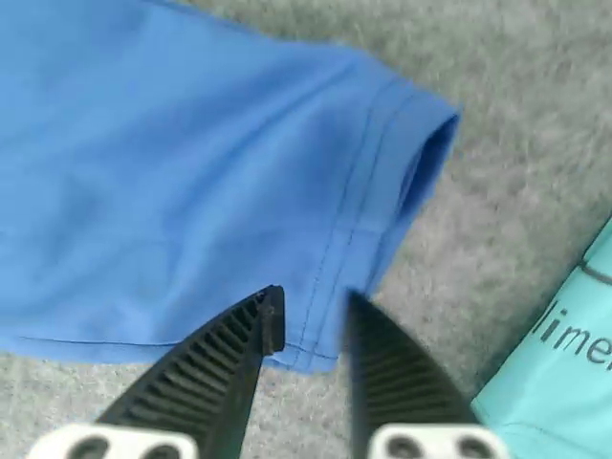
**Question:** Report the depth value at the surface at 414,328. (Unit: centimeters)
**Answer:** 21.6 centimetres

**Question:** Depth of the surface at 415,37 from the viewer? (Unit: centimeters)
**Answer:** 16.4 centimetres

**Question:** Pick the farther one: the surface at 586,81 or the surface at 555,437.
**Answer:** the surface at 555,437

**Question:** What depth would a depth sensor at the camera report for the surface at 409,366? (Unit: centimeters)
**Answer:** 9.7 centimetres

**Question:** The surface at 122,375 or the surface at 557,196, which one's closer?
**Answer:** the surface at 557,196

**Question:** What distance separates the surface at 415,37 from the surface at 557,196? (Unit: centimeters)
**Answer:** 9.2 centimetres

